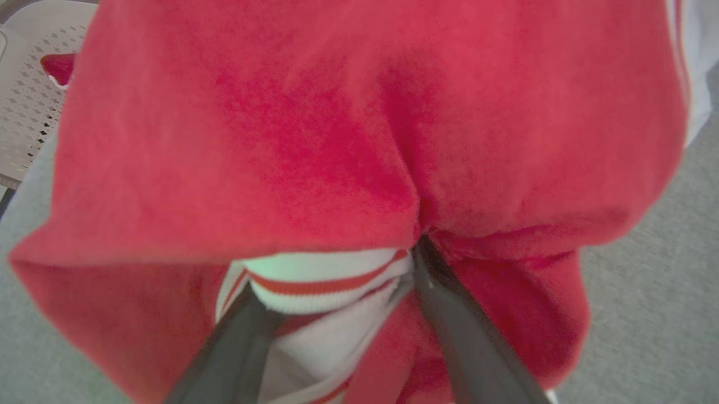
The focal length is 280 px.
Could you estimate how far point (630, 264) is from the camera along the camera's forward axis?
79 millimetres

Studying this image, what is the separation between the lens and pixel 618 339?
7.3 centimetres

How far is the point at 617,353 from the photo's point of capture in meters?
0.073

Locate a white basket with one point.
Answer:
(28, 100)

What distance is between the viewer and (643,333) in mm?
73

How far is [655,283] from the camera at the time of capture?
0.074 m

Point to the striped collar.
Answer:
[320, 275]
